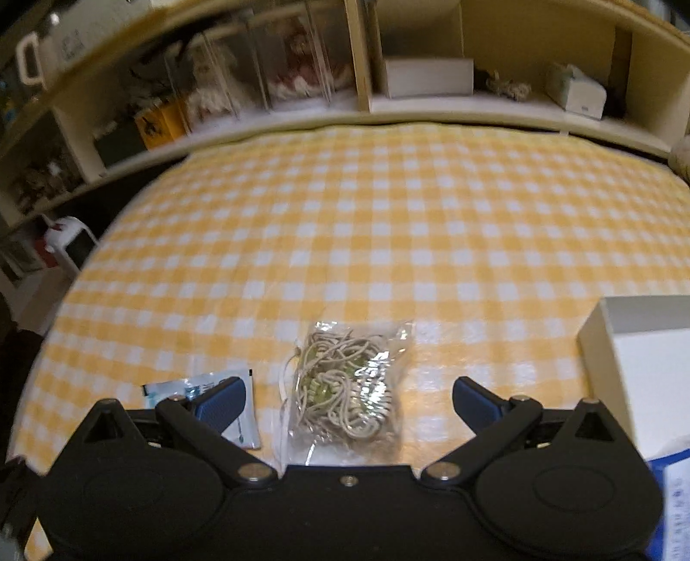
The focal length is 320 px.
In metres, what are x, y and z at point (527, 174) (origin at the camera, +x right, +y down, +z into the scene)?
(0.241, -0.146, 0.363)

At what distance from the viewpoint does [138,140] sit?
1.932 feet

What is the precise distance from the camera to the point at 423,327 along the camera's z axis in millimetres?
257

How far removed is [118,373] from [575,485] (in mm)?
345

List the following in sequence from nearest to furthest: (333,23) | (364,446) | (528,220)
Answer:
(364,446) < (528,220) < (333,23)

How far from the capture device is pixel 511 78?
1.827 feet

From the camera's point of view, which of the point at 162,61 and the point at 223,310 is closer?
the point at 223,310

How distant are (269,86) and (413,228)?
1.476 ft

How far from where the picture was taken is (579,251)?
0.914 feet

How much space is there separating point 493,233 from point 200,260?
0.317 metres

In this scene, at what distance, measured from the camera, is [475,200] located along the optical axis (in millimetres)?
341

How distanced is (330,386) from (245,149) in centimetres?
44.3

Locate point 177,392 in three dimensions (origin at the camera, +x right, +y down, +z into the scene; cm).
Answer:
(-14.0, 9.1, 22.9)

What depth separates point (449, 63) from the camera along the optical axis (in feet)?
1.556

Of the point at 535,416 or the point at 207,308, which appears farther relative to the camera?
the point at 207,308

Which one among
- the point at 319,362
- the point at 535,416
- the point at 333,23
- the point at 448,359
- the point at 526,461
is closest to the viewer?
the point at 526,461

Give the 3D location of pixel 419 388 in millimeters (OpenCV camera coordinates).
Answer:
(56, 80, 226)

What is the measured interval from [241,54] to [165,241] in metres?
0.437

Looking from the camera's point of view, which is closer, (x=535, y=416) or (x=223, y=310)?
(x=535, y=416)

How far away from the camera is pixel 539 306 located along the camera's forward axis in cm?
25.0

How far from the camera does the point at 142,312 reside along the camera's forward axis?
0.292 m

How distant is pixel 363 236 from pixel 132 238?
323 millimetres

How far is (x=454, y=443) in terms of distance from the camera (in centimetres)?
19.4
